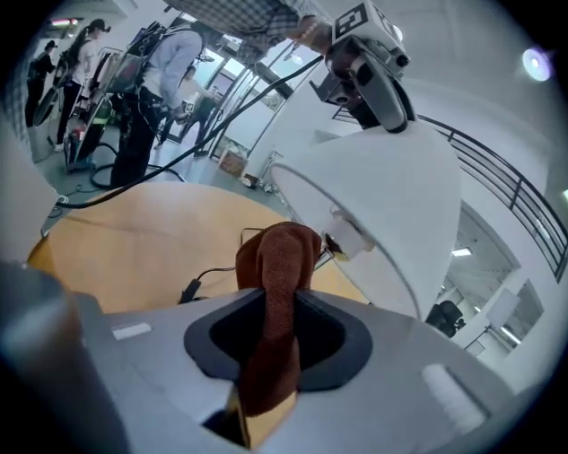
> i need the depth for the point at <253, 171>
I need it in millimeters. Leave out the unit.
3426
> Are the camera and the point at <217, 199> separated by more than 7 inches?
yes
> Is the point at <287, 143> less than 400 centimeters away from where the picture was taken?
yes
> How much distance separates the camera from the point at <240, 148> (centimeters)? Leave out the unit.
311.8
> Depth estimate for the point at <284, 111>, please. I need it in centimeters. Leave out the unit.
271.5
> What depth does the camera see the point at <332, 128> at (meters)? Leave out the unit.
2.984
